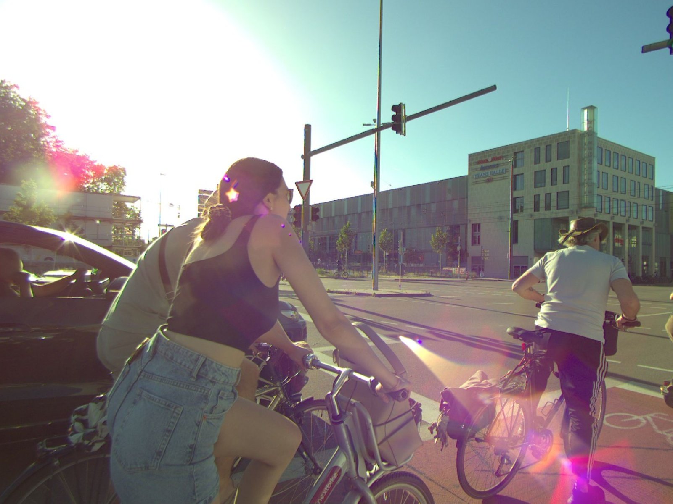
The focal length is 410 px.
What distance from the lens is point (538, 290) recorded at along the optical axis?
9.32ft

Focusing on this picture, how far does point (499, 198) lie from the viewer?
69182 millimetres

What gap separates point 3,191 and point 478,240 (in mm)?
65682

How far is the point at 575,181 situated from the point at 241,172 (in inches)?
2752

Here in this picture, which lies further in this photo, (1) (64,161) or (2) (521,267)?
(1) (64,161)

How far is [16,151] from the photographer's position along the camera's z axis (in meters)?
47.6

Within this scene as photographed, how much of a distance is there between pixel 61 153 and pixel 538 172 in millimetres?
65944

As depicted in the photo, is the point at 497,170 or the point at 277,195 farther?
the point at 497,170

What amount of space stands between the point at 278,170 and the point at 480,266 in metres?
70.5

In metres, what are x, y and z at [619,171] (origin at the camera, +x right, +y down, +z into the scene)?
(45.59, -12.53, 68.98)

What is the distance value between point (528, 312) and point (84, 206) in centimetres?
4859

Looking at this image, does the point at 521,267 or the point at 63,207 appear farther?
the point at 63,207

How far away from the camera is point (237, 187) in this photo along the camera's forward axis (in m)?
1.15

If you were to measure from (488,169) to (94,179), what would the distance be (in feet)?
203

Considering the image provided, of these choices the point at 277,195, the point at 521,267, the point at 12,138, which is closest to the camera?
the point at 277,195

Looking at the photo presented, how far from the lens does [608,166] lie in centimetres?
6673

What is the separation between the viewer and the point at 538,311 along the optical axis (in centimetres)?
280

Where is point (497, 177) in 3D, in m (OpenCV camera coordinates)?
(26.58, -11.81, 69.65)

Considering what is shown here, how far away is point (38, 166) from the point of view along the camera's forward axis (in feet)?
153

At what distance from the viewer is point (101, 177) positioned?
60.5 metres

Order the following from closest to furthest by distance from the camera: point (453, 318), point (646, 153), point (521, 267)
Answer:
point (521, 267) → point (453, 318) → point (646, 153)

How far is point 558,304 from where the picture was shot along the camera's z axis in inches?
107

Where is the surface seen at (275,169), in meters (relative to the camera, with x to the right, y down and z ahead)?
(-0.18, -0.23, 1.19)
